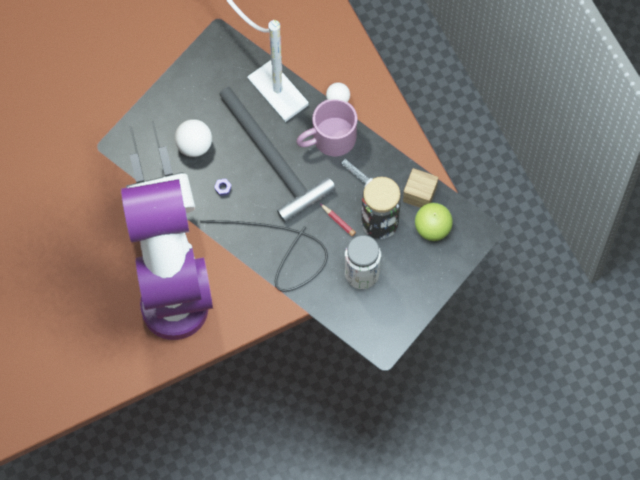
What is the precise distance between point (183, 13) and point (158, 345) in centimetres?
65.4

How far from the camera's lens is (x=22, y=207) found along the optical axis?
3.543m

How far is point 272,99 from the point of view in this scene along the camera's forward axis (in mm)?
3601

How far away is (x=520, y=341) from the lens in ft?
13.493

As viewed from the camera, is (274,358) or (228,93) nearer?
(228,93)

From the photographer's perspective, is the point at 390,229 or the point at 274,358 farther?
the point at 274,358

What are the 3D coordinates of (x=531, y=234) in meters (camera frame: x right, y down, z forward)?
(0.452, -0.012, 4.199)

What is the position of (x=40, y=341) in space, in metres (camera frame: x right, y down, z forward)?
(-0.491, 0.178, 3.451)

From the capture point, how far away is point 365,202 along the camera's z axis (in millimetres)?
3408

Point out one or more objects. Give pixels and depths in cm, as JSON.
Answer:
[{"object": "block", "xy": [420, 188], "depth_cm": 350.0}]

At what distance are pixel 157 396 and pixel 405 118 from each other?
87.3 cm

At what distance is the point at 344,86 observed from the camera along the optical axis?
141.16 inches

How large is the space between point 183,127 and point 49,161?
10.15 inches

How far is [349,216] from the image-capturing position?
3.533 m

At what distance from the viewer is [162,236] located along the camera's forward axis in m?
3.234

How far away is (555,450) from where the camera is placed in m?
4.028

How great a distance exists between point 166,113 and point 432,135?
857 millimetres
